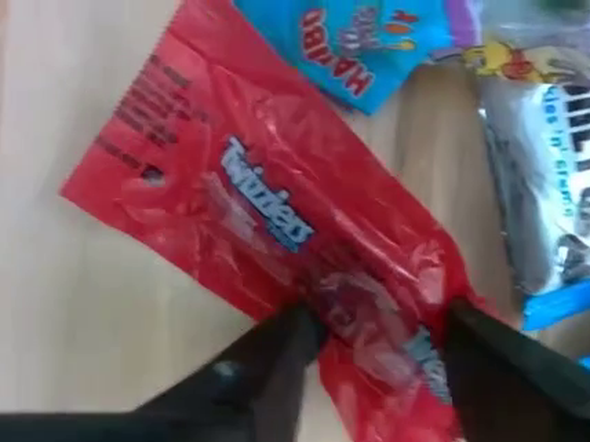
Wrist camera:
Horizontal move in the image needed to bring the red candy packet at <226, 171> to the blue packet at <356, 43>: right.
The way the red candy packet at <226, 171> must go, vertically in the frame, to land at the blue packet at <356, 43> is up.
